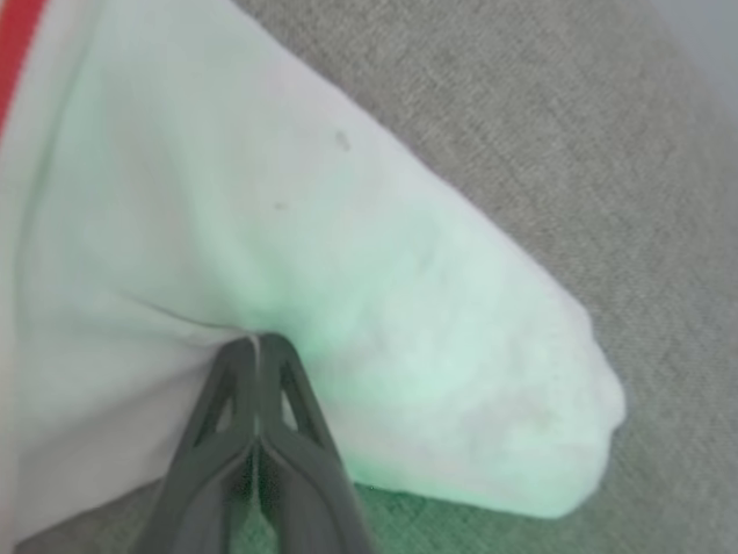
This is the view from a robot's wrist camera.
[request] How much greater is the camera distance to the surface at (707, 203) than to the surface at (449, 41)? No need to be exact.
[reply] Just about 38 mm.
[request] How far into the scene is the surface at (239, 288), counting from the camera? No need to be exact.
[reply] It's roughly 89 mm from the lens.
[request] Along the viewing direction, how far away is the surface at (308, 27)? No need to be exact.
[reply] Approximately 104 mm.
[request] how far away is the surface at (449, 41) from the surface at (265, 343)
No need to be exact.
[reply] The distance is about 73 mm.
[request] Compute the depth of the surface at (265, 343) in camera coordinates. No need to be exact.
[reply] Looks like 92 mm.
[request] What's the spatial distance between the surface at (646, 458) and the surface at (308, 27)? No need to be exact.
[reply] Close to 111 mm.
